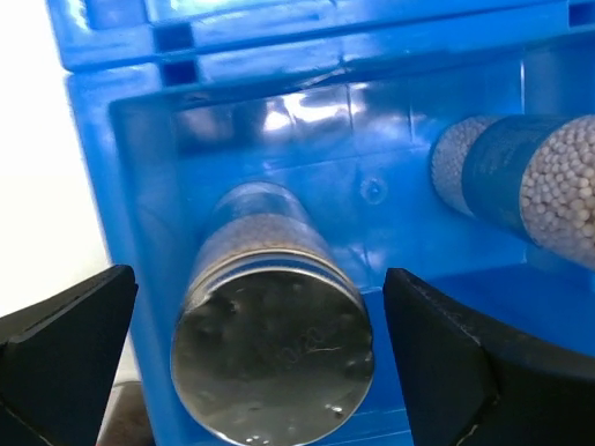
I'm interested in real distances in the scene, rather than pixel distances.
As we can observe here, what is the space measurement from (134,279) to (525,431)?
122 mm

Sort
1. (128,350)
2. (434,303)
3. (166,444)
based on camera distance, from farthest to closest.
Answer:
(128,350) → (166,444) → (434,303)

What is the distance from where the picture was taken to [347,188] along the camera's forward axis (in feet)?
0.889

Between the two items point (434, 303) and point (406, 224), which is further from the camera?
point (406, 224)

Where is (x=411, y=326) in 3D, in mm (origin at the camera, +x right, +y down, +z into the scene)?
(30, 27, 122)

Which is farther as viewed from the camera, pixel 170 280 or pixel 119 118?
pixel 170 280

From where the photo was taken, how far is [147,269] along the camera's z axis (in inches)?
6.25

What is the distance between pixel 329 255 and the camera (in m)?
0.143

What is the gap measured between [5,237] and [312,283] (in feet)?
0.723

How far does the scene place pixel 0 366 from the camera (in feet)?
0.252

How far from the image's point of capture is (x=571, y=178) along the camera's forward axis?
0.523ft

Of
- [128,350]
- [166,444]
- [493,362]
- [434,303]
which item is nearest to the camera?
[493,362]

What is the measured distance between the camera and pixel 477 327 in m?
0.094

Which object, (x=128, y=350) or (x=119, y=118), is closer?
(x=119, y=118)

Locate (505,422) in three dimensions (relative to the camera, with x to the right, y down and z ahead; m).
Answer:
(0.033, 0.032, 0.073)

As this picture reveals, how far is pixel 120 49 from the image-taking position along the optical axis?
0.138 meters

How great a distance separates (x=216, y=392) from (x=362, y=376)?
4.0 centimetres

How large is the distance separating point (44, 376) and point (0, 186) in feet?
0.657

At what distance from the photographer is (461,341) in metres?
0.089

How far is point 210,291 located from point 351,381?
4.7cm

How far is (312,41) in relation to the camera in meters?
0.145

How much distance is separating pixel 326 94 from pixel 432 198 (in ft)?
0.295

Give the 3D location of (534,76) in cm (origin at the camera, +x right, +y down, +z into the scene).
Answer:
(13.2, -8.1, 25.8)
